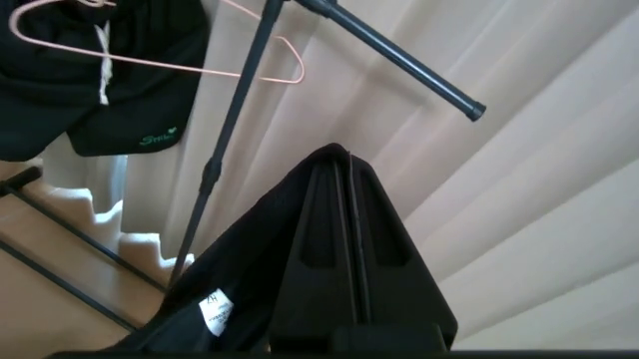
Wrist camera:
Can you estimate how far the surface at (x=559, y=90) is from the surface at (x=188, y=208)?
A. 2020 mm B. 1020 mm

B.

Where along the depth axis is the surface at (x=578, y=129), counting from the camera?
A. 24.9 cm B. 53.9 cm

B.

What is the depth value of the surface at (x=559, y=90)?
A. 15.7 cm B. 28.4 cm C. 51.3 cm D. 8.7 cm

C.

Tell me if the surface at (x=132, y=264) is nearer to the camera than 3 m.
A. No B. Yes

B.

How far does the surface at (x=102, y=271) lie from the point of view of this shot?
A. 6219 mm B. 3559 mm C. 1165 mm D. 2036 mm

C.

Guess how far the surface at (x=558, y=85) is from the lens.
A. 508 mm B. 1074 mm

A.

